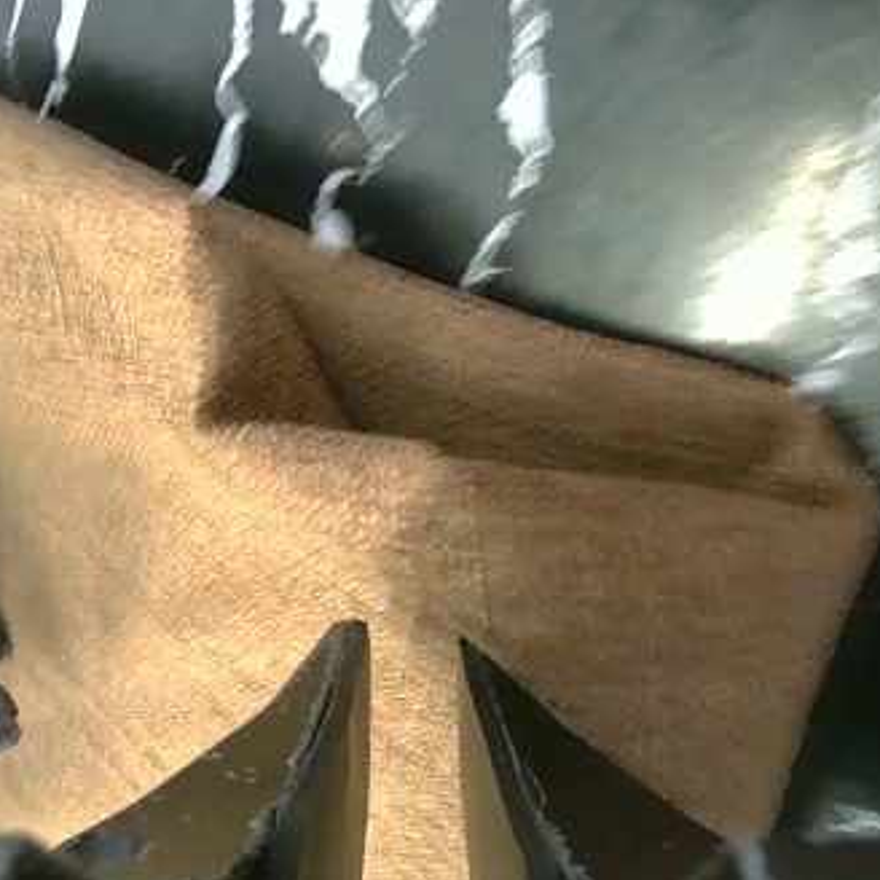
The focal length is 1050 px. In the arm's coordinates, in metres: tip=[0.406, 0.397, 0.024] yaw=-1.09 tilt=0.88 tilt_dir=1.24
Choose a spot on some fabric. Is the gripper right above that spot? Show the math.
Fabric: pixel (170, 430)
Spot straight below the gripper: (427, 646)
Error right in the image ≈ -0.049 m
Error up in the image ≈ 0.028 m
Image right, in the arm's axes = (cos(yaw), sin(yaw)) = (cos(-1.09), sin(-1.09)) = (0.462, -0.887)
Image up, in the arm's axes = (-sin(yaw), cos(yaw)) = (0.887, 0.462)
Move = error right × image right + error up × image up = -0.049 × (0.462, -0.887) + 0.028 × (0.887, 0.462) = (0.002, 0.056) m
Target = tip + move = (0.406, 0.397) + (0.002, 0.056) = (0.408, 0.453) m
Length of the move = √(0.002² + 0.056²) = 0.056 m
Lined up (within 0.02 m)? 0.056 ≥ 0.02, so no
